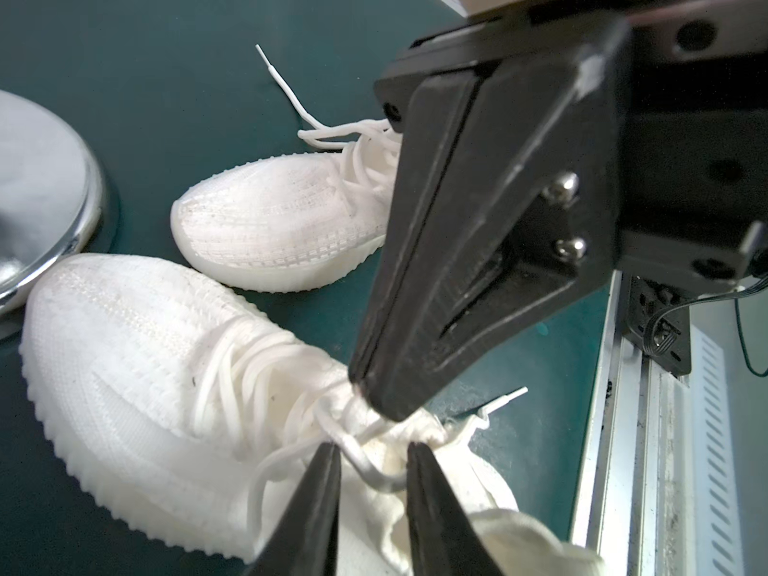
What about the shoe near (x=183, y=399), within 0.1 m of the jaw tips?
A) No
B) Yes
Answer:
B) Yes
